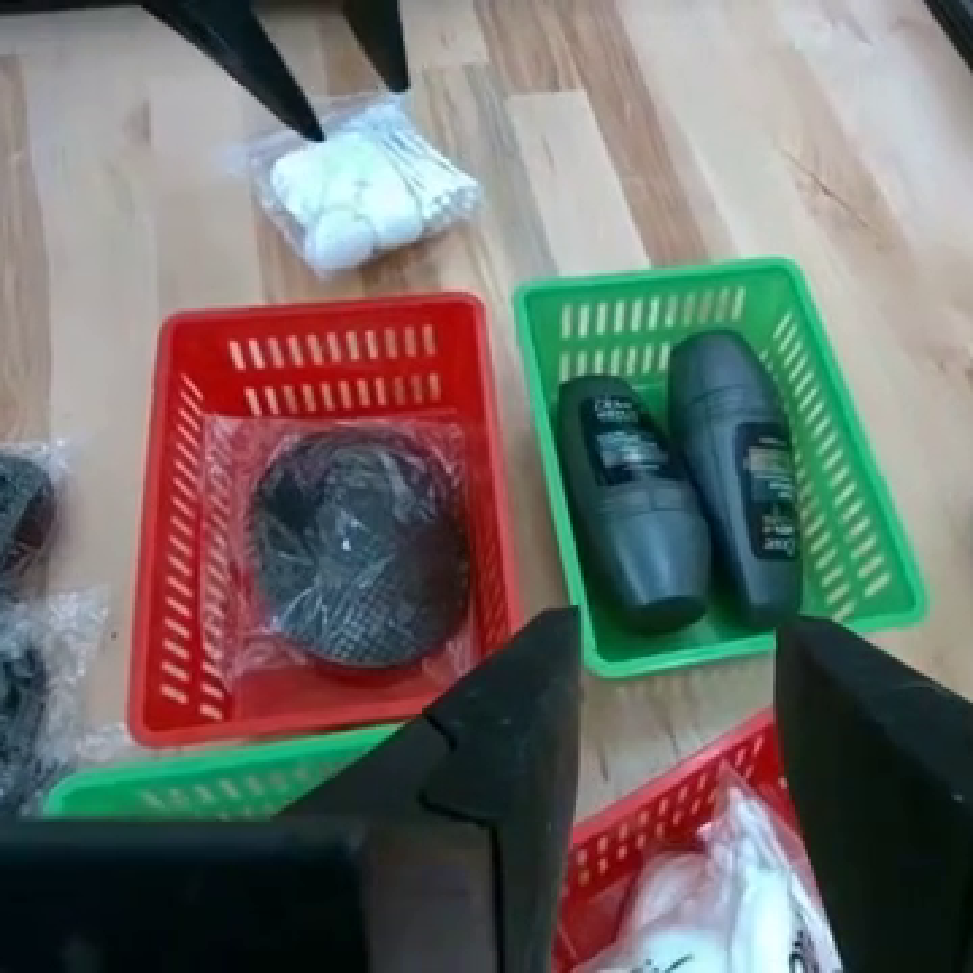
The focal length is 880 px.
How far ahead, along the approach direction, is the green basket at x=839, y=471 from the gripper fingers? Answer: Close to 20.6 centimetres.
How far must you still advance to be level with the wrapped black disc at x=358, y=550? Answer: 18.3 centimetres.
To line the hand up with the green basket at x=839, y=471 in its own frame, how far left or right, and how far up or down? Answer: Shift 7.8 centimetres right and 5.0 centimetres down.
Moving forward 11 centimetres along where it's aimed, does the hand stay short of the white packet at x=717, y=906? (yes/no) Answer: No
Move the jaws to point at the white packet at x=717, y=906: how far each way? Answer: 1.9 centimetres right and 11.1 centimetres down, roughly.
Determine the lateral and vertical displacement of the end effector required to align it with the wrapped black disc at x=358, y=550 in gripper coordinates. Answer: Move 9.3 centimetres left and 7.1 centimetres down.
